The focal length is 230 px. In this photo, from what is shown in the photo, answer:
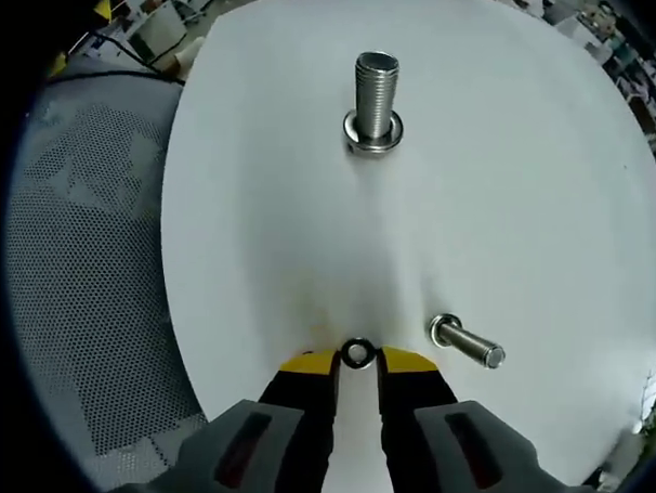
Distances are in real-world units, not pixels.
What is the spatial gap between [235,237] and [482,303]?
16.2 centimetres

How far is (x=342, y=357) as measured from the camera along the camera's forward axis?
0.121 metres

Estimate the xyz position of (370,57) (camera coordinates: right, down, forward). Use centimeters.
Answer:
(1.6, -8.3, 7.4)

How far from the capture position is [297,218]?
0.138 metres

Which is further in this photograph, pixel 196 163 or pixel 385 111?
pixel 196 163

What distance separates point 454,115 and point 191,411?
32.0cm

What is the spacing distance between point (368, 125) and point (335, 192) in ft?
0.148

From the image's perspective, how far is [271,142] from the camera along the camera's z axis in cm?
14.9

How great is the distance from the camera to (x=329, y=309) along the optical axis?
0.418 ft

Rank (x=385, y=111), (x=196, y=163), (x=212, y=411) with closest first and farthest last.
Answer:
(x=385, y=111), (x=212, y=411), (x=196, y=163)

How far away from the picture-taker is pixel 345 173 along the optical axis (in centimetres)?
13.8

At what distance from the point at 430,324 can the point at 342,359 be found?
0.054 metres

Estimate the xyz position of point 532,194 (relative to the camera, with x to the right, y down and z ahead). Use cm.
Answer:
(15.3, -4.1, 11.9)

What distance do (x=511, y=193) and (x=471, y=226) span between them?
0.158ft

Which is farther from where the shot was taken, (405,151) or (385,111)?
(405,151)

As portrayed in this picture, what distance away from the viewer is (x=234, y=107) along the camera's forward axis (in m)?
0.161

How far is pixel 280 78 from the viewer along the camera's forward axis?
6.31 inches

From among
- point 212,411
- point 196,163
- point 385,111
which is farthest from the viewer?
point 196,163

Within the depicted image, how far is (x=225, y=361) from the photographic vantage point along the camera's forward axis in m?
0.130

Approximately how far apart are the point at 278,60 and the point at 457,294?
0.251 m

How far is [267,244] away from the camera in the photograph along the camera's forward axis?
138mm

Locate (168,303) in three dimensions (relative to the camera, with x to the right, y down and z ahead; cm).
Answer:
(-12.6, 4.4, 14.4)

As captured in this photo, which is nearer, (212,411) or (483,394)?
(483,394)
